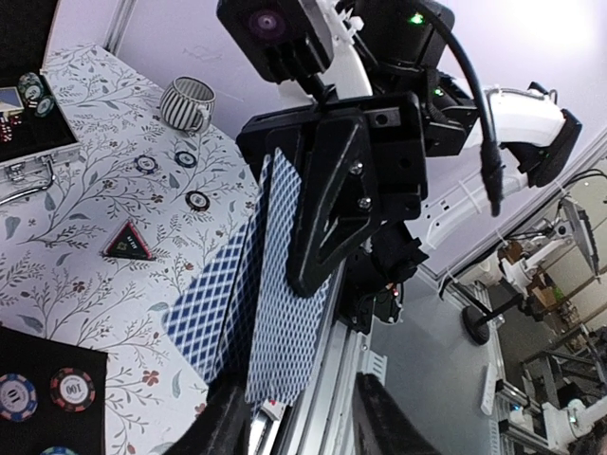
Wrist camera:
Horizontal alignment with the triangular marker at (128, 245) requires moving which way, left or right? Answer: left
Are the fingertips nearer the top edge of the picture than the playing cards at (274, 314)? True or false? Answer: false
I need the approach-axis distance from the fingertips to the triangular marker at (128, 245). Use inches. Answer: 10in
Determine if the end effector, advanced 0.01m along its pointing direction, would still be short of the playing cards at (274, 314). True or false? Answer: true
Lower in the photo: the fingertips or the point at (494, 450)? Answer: the point at (494, 450)
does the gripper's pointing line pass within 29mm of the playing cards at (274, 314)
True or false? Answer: true
